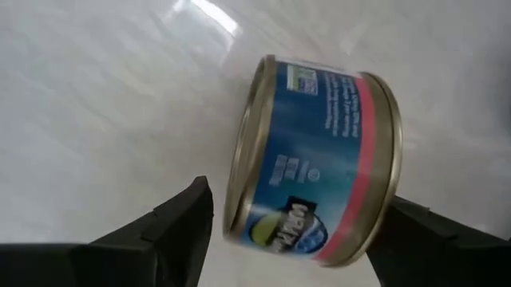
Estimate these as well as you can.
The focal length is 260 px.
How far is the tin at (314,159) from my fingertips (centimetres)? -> 3.9
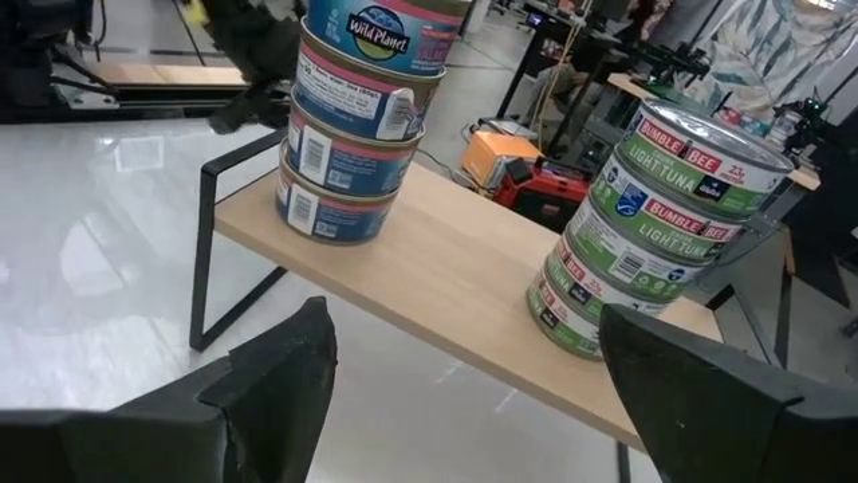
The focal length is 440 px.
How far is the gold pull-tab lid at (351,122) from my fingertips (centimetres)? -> 16.7
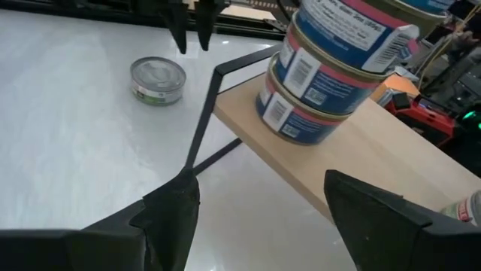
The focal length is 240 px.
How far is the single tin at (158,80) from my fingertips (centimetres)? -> 34.7
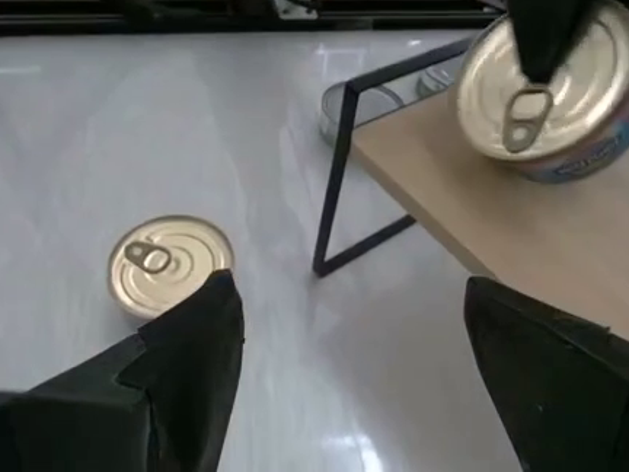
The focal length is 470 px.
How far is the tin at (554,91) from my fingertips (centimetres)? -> 17.2
